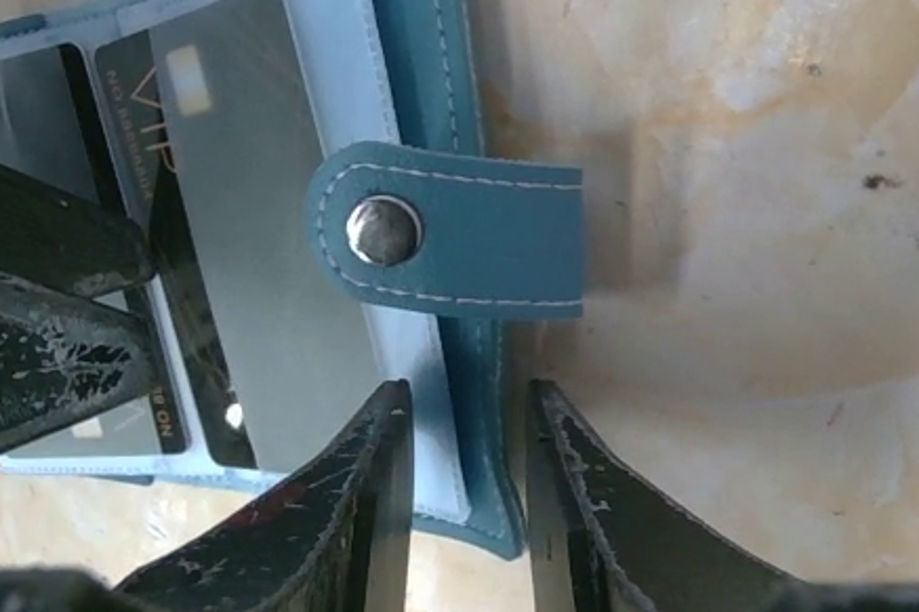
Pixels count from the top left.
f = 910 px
* **lens-to-card holder located at 419,24 distance:** 0.137 m
* **lens-to-silvery card located at 263,181 distance:** 0.155 m
* **lens-to-clasp strap located at 444,228 distance:** 0.127 m
* **the clasp strap located at 444,228 tip-to-tip length:** 0.040 m
* **the clasp strap located at 444,228 est. width:** 0.023 m
